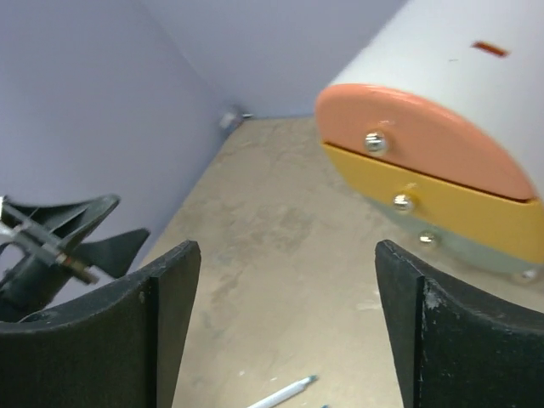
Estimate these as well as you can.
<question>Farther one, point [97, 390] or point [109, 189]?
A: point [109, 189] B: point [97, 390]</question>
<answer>A</answer>
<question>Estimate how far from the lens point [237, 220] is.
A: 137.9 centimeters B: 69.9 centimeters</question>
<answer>B</answer>
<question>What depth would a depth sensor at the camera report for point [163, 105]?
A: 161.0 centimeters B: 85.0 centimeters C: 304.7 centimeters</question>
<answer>B</answer>
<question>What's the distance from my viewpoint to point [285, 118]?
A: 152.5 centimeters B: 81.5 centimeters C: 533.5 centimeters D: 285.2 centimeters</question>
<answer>B</answer>
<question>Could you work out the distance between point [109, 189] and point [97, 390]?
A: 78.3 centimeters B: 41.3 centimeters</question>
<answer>A</answer>
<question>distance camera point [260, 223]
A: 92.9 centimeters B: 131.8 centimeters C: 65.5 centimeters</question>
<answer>C</answer>
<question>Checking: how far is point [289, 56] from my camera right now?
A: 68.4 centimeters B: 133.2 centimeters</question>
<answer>A</answer>
